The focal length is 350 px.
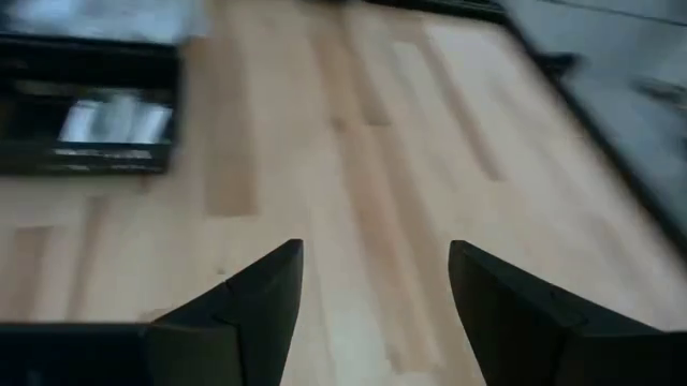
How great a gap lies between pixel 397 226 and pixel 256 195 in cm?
14.0

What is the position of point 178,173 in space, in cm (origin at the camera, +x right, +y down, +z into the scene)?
(-14.9, -1.9, 31.4)

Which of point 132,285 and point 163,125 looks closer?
point 132,285

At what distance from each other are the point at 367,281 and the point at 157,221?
0.18 m

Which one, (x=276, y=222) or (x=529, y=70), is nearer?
(x=276, y=222)

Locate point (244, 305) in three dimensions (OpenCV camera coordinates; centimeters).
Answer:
(-1.8, 2.1, 6.5)

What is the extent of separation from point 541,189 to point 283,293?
44.6 centimetres

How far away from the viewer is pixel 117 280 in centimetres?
25.0

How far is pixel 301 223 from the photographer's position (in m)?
0.32

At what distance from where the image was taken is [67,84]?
1.017ft

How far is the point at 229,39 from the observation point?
441 mm

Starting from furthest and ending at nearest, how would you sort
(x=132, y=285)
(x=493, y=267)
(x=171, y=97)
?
(x=171, y=97) > (x=132, y=285) > (x=493, y=267)

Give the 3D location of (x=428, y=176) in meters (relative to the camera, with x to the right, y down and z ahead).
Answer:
(0.097, -0.021, 0.398)

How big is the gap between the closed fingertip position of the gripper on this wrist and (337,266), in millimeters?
200

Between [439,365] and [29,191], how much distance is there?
0.35 m

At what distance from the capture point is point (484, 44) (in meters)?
0.62

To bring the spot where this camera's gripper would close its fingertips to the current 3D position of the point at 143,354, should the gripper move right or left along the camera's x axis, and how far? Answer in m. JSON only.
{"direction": "left", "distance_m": 0.031}

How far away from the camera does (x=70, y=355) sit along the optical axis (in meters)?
0.04

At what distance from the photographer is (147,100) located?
32.5 centimetres

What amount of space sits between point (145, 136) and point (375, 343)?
26.4 centimetres

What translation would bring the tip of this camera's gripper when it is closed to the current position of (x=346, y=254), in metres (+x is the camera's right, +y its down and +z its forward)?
(-0.008, 0.036, 0.204)

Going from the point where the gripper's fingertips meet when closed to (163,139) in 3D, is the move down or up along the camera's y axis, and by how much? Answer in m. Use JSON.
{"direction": "up", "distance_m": 0.067}

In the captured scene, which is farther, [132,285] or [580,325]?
[132,285]

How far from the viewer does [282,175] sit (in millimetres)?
344

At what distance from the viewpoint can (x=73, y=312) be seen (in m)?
0.23

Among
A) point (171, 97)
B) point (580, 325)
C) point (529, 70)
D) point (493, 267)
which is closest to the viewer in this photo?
point (580, 325)

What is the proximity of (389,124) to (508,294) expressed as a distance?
37.3 cm
